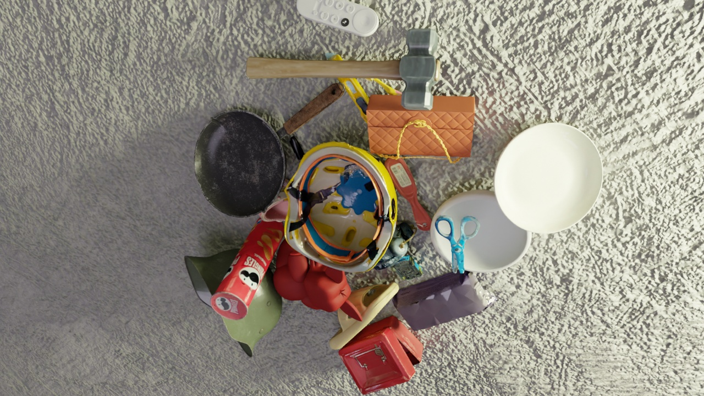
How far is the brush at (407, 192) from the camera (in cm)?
94.6
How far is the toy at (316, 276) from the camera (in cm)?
105.5
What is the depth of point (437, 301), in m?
1.04
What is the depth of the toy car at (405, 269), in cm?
103.1
